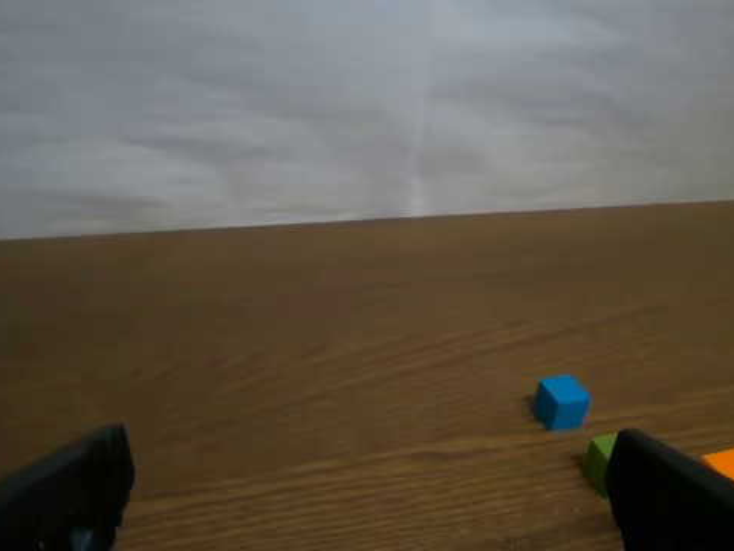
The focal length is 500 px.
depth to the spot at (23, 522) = 71 mm.
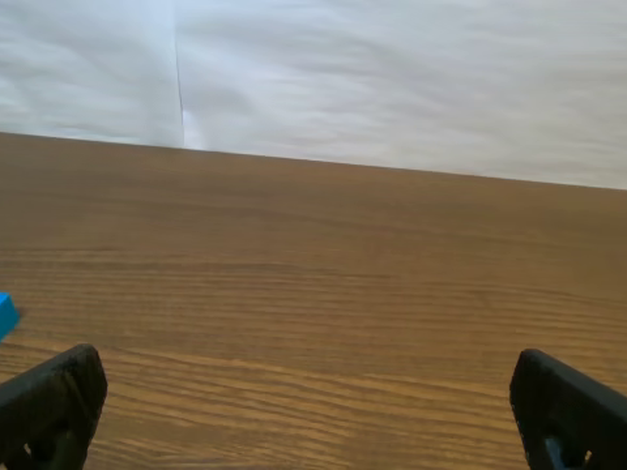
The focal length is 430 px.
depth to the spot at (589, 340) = 360 mm.
